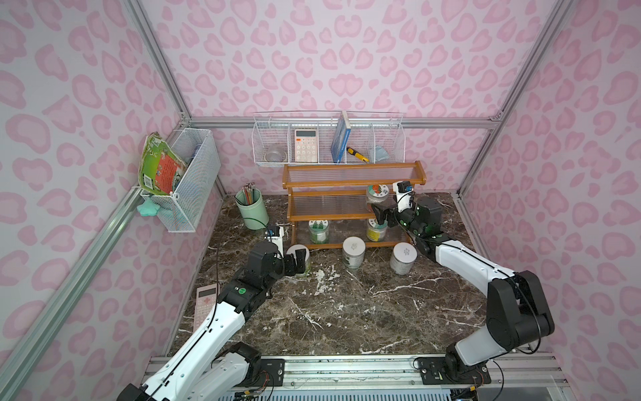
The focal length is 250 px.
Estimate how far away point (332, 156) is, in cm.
101.2
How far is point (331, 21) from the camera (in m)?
0.755
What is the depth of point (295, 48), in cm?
80.6
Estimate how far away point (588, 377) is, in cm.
67.0
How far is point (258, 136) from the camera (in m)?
0.987
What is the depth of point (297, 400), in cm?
70.7
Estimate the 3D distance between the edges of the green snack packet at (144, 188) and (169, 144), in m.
0.174
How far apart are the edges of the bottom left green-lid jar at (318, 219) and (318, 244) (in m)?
0.106
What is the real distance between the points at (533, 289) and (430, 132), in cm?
74.0
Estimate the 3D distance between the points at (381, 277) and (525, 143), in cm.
69.7
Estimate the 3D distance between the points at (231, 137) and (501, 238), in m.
1.181
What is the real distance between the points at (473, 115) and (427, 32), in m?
0.369
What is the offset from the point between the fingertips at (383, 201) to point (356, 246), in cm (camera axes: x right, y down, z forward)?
-8.7, 16.3, 5.0
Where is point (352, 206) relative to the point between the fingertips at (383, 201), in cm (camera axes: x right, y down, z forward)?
-8.2, 1.2, 25.6
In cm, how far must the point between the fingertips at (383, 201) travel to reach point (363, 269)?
28.5
